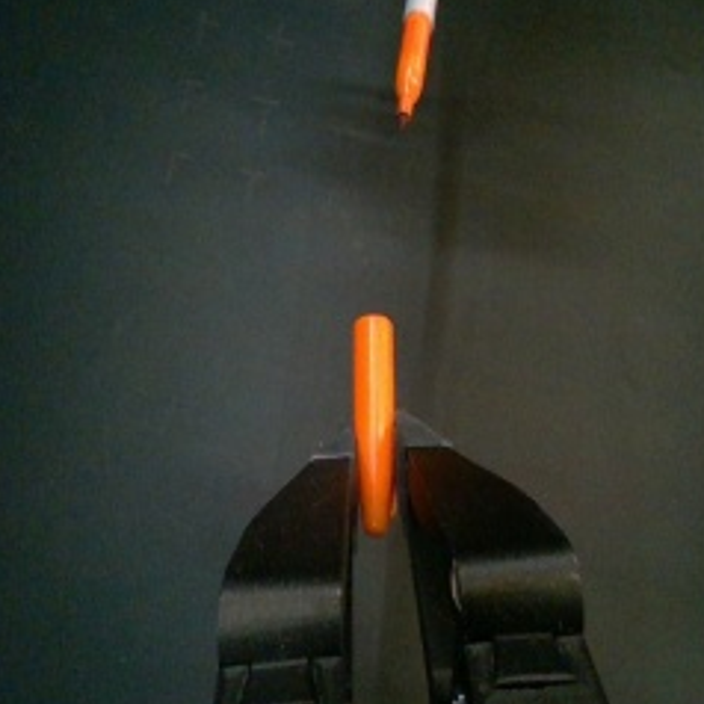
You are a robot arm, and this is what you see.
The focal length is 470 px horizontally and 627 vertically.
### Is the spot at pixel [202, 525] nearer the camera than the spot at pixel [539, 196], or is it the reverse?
The spot at pixel [202, 525] is nearer.

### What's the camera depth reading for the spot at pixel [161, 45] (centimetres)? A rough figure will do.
It's about 31 cm away.

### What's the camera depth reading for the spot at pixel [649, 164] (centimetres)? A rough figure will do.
Maybe 32 cm.

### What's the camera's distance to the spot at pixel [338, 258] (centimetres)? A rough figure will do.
The camera is 28 cm from the spot at pixel [338, 258].

